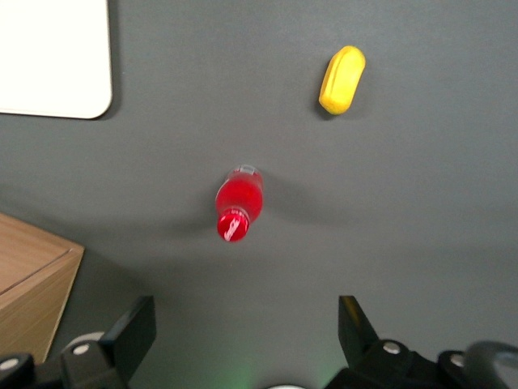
Query: Please report the up or down distance, in the wrist camera image, between the gripper's pointing line and the bottle near 239,203.
[a] down by 1.0 in [b] up by 1.0 in
Result: [b]
Query: Estimate depth: the bottle near 239,203.
[a] 11.7 in [b] 8.3 in
Result: [a]
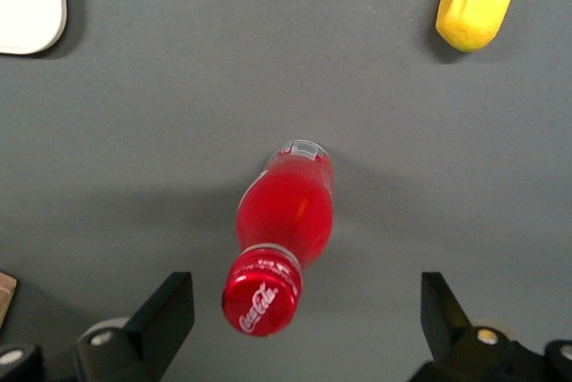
Query: Please report the up or down distance, in the wrist camera image, between the gripper's pointing line and the bottle near 283,225.
Result: Up by 0.7 in.
Query: Estimate depth: the bottle near 283,225.
[a] 6.7 in [b] 4.6 in
Result: [a]
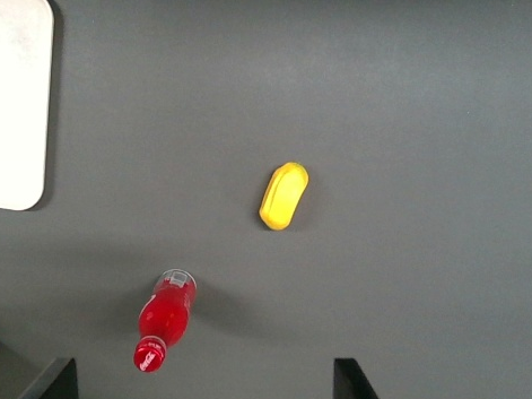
Query: Estimate depth: the coke bottle near 166,321.
[a] 17.4 in [b] 24.7 in
Result: [a]
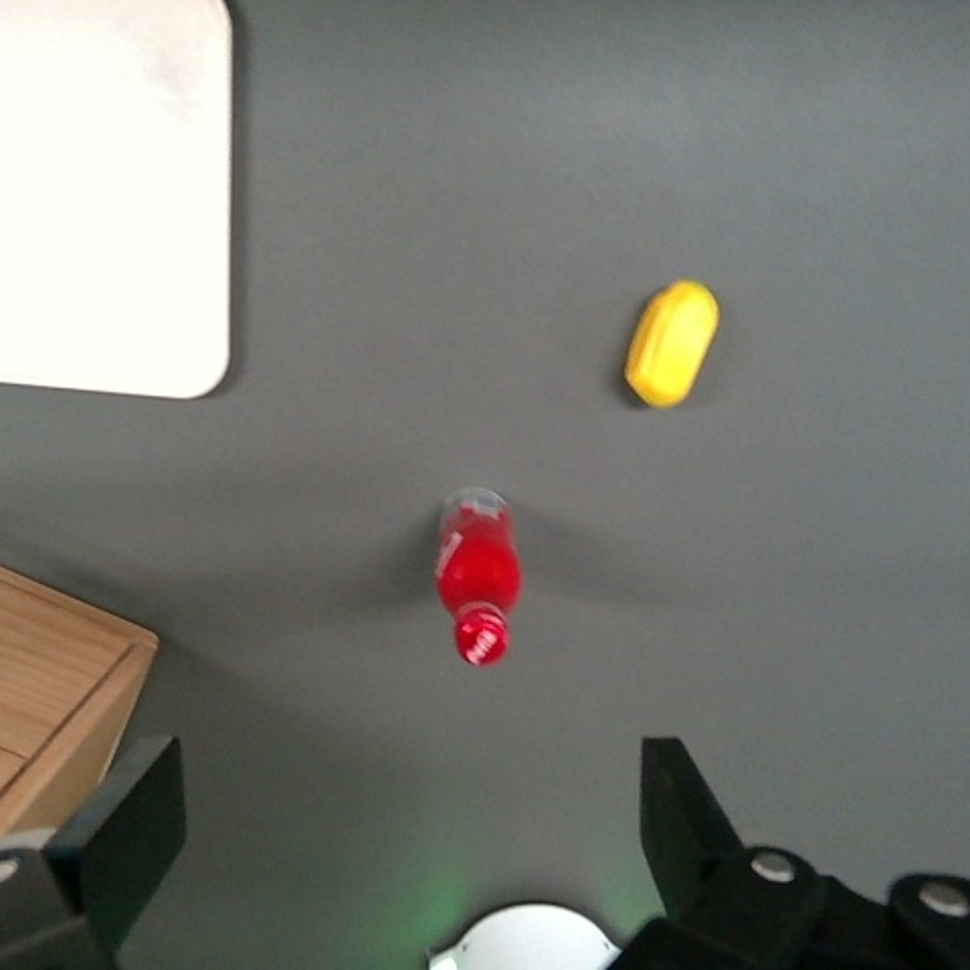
Query: Estimate depth: the bottle near 477,576.
[a] 17.5 in [b] 9.2 in
Result: [a]
